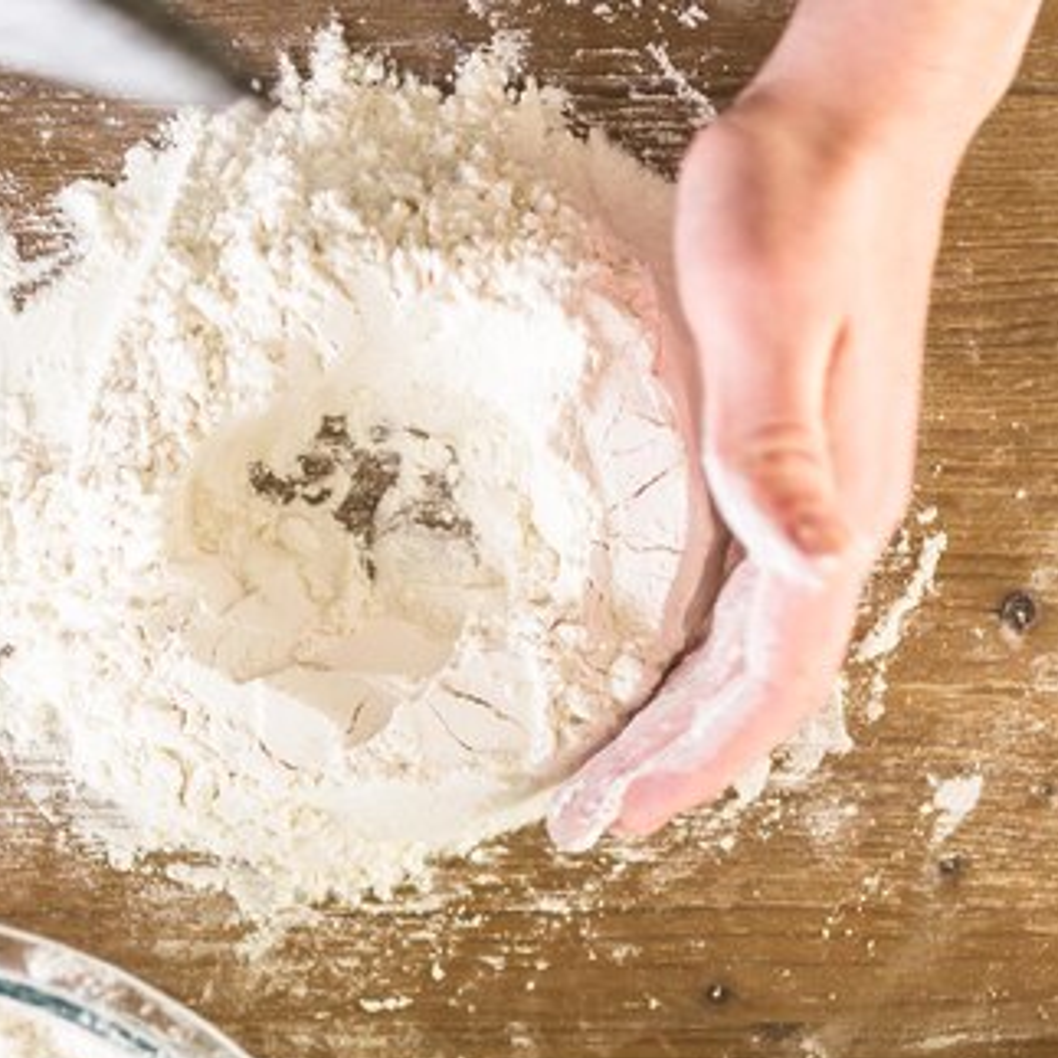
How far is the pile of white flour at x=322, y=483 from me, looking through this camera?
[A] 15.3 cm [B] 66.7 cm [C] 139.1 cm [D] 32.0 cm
[B]
